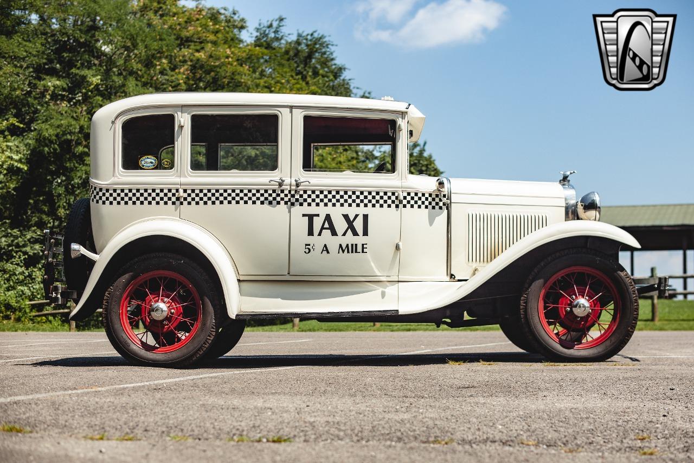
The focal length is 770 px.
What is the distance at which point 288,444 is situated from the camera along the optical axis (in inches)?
129

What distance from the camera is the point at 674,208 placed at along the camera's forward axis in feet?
131

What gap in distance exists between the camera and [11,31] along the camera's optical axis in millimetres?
24547

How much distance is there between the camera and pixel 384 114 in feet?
23.1

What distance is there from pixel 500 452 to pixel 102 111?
17.2ft

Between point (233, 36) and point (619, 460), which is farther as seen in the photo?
point (233, 36)

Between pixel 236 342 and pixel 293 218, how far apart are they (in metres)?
1.82

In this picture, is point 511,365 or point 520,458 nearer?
point 520,458

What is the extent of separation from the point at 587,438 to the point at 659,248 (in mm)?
36472

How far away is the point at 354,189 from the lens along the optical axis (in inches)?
267

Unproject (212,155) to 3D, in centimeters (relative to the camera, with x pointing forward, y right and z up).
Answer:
(679, -119, 67)

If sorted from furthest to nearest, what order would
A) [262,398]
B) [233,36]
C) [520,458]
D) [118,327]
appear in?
[233,36] → [118,327] → [262,398] → [520,458]

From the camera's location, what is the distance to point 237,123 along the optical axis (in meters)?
6.89

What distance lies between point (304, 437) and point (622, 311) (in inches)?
169

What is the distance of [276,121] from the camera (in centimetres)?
688

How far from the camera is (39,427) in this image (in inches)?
139

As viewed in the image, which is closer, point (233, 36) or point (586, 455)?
point (586, 455)

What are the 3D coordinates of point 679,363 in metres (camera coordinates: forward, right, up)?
(6.95, 3.01, -1.19)

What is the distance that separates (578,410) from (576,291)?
8.99 ft

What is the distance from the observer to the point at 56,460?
2947 mm

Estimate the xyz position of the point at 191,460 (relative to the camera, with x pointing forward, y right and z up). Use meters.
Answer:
(2.98, -0.61, -0.89)

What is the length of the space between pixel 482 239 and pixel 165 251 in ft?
9.51

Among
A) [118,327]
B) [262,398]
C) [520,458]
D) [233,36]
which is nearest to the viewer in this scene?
[520,458]
